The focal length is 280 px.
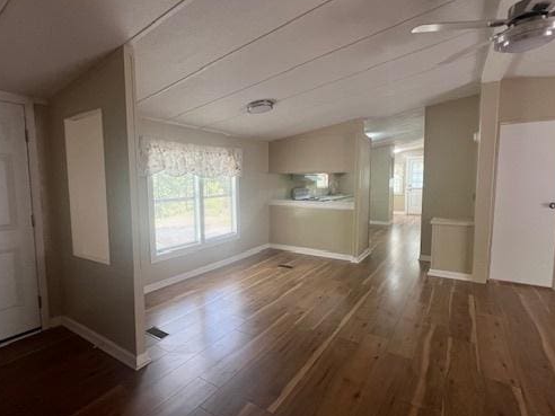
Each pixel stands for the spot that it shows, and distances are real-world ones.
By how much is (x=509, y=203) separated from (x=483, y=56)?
1.79 metres

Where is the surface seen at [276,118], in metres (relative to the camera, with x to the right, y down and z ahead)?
(-0.03, -1.22, 3.83)

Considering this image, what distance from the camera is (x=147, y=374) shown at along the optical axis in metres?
1.86

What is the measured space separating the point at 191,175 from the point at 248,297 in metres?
1.81

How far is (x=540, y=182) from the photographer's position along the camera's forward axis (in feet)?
11.3

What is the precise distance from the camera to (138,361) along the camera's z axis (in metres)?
1.91

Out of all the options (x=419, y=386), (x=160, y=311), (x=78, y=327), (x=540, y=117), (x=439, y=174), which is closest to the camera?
(x=419, y=386)

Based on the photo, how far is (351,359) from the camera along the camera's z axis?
82.5 inches

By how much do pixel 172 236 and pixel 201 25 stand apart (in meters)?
2.61

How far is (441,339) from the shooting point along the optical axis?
2372mm

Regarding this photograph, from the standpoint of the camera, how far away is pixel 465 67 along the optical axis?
10.2 feet

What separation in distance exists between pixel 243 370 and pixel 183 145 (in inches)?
104

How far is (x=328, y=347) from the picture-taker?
2.23 metres

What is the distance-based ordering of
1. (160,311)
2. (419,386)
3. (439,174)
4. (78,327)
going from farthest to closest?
(439,174)
(160,311)
(78,327)
(419,386)

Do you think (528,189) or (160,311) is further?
(528,189)

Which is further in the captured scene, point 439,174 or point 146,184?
point 439,174

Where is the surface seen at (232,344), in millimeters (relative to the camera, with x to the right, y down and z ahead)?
(-370, 1096, 2237)

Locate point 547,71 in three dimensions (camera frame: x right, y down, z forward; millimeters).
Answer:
(2884, -1471, 3211)

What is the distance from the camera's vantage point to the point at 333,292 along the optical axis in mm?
3340

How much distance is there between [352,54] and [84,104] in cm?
216

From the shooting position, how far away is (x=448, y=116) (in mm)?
4431

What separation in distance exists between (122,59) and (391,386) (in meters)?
2.70
